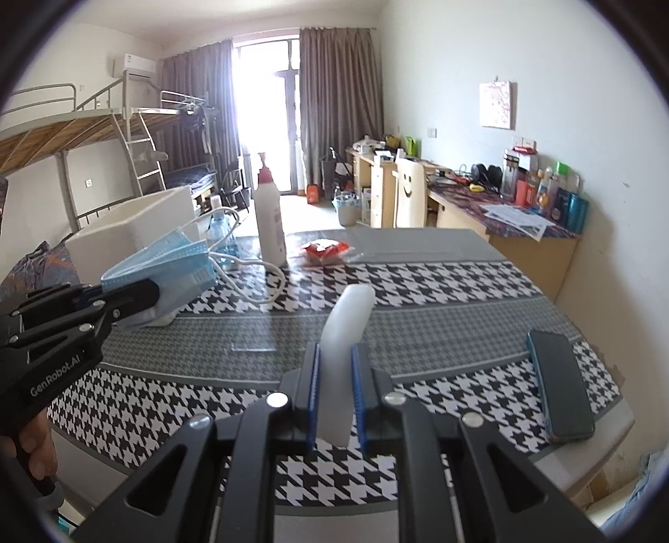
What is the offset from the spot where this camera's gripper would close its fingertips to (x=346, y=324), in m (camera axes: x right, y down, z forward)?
(0.005, -0.016, 0.004)

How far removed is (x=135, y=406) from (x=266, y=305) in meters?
0.224

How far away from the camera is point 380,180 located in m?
1.752

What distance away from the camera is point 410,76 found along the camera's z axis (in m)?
1.935

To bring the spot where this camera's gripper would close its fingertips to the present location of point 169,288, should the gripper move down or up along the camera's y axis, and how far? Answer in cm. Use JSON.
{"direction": "up", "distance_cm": 3.4}

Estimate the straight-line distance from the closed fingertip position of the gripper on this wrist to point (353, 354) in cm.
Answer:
1.6

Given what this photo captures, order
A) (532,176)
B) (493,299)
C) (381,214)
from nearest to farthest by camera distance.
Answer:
(493,299)
(532,176)
(381,214)

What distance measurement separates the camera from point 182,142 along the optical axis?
2921mm

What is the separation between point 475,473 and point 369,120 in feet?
12.828

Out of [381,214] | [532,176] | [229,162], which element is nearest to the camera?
[532,176]

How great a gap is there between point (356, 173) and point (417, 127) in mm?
845

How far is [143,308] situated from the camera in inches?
5.10

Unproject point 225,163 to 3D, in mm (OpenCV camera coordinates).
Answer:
(-1583, -1749, 3152)

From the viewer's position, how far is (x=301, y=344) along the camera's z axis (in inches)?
11.19

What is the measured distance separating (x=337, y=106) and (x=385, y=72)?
86.5cm

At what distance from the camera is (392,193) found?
1.751 meters

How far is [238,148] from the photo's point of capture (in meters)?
3.134

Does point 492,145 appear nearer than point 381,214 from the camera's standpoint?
Yes

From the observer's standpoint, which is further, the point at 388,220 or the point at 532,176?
the point at 388,220

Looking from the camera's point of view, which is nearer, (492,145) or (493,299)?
(493,299)

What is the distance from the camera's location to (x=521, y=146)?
0.901 m

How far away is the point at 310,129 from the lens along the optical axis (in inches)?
123.22

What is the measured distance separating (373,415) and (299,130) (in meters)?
3.926

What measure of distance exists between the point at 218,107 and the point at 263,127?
0.779 m

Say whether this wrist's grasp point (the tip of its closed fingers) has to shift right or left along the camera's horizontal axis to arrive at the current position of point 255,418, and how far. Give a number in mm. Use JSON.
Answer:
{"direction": "left", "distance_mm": 26}

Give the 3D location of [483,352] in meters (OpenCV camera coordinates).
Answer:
(0.174, 0.080, 0.258)

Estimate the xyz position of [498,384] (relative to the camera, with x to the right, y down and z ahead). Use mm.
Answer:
(175, 107, 219)
